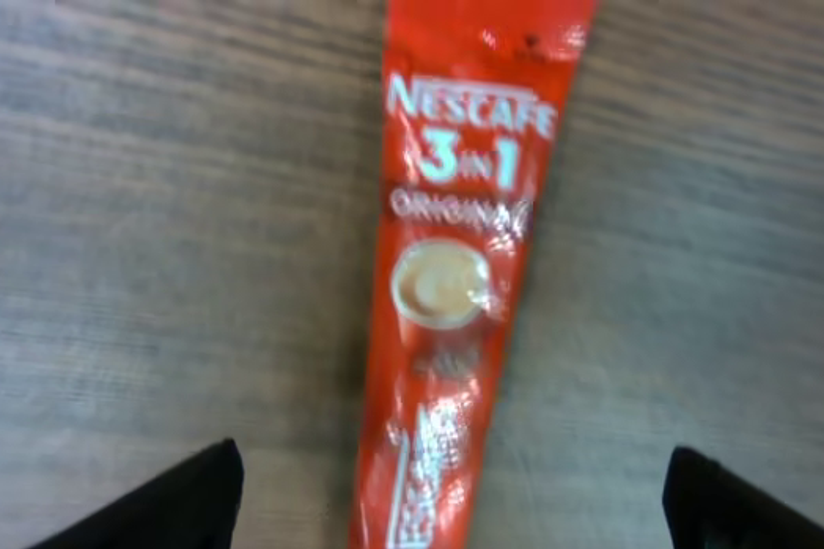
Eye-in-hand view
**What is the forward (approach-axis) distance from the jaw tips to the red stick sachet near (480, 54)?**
2.4 centimeters ahead.

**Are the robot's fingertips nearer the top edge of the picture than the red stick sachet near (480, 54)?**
No.

